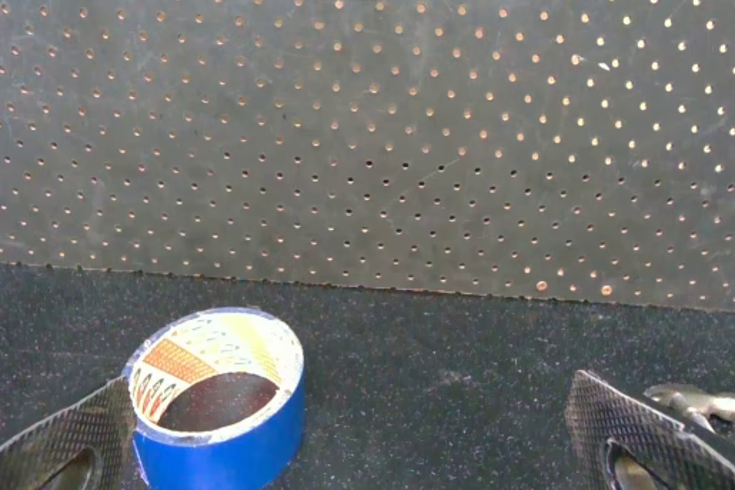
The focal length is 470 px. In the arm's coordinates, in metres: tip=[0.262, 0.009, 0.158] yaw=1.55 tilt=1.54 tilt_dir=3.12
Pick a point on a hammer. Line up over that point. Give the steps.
Hammer: at (695, 402)
Spot straight below the gripper: below the picture
Error right in the picture ≈ 0.210 m
Error up in the picture ≈ 0.121 m
Picture right, in the arm's axes = (cos(yaw), sin(yaw)) = (cos(1.55), sin(1.55)) = (0.021, 1.000)
Picture up, in the arm's axes = (-sin(yaw), cos(yaw)) = (-1.000, 0.021)
Move = error right × picture right + error up × picture up = 0.210 × (0.021, 1.000) + 0.121 × (-1.000, 0.021) = (-0.117, 0.213) m
Target = tip + move = (0.262, 0.009) + (-0.117, 0.213) = (0.145, 0.222) m
Distance to move = √((-0.117)² + 0.213²) = 0.243 m
Lined up before the move (within 0.02 m)? 0.243 ≥ 0.02, so no
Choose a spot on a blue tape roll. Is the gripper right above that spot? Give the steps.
Blue tape roll: at (219, 396)
Spot straight below the gripper: below the picture
Error right in the picture ≈ -0.075 m
Error up in the picture ≈ 0.120 m
Picture right, in the arm's axes = (cos(yaw), sin(yaw)) = (cos(1.55), sin(1.55)) = (0.021, 1.000)
Picture up, in the arm's axes = (-sin(yaw), cos(yaw)) = (-1.000, 0.021)
Move = error right × picture right + error up × picture up = -0.075 × (0.021, 1.000) + 0.120 × (-1.000, 0.021) = (-0.122, -0.072) m
Target = tip + move = (0.262, 0.009) + (-0.122, -0.072) = (0.140, -0.063) m
Distance to move = √((-0.122)² + (-0.072)²) = 0.142 m
Lined up (within 0.02 m)? 0.142 ≥ 0.02, so no
